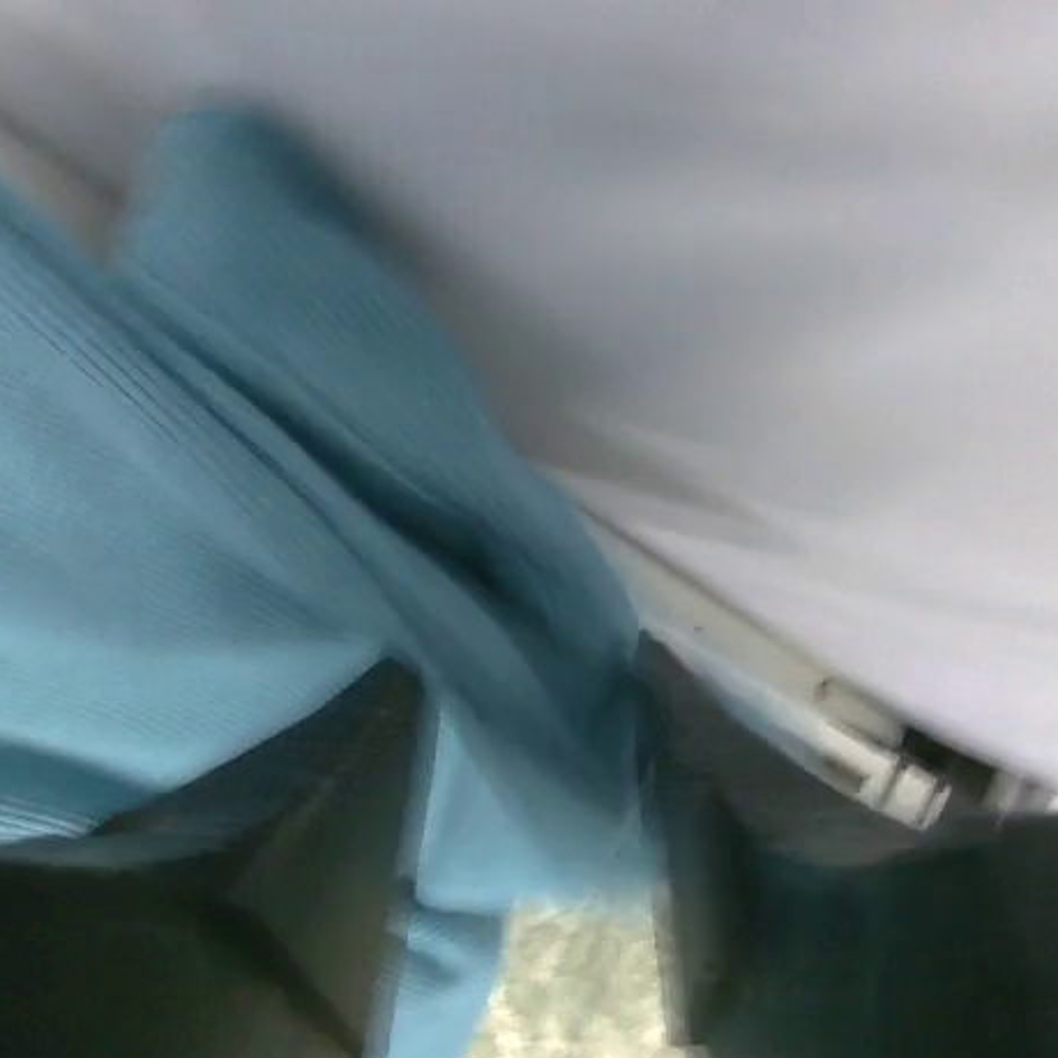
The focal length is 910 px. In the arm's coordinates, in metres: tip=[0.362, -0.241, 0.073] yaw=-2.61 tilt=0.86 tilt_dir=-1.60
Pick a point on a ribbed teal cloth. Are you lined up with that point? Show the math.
Ribbed teal cloth: at (134, 501)
Going straight down, the gripper lands at: (532, 660)
Error right in the picture ≈ -0.055 m
Error up in the picture ≈ 0.028 m
Picture right, in the arm's axes = (cos(yaw), sin(yaw)) = (cos(-2.61), sin(-2.61)) = (-0.862, -0.507)
Picture up, in the arm's axes = (-sin(yaw), cos(yaw)) = (0.507, -0.862)
Move = error right × picture right + error up × picture up = -0.055 × (-0.862, -0.507) + 0.028 × (0.507, -0.862) = (0.062, 0.004) m
New position = tip + move = (0.362, -0.241) + (0.062, 0.004) = (0.424, -0.237) m
Distance to move = √(0.062² + 0.004²) = 0.062 m
Lined up (within 0.02 m)? 0.062 ≥ 0.02, so no
